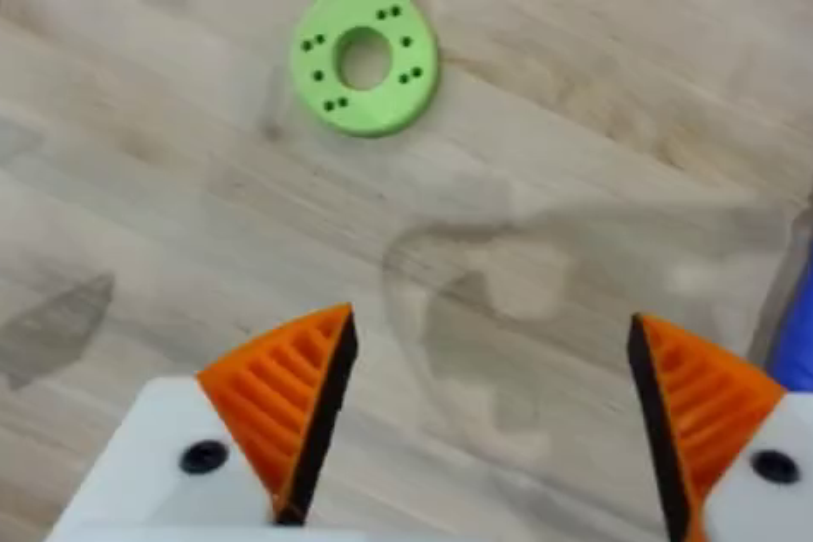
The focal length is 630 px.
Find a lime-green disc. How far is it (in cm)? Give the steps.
Position in the image: (371, 112)
Edge pixels: (290, 68), (438, 68)
Apparent size = 438 - 290 = 148 px
Actual size ≈ 9.1 cm
Depth = focal length * actual size / apparent size = 630 * 9.1 / 148 = 38.7 cm
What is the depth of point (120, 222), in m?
0.422
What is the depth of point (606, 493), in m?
0.426
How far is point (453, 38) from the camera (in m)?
0.400
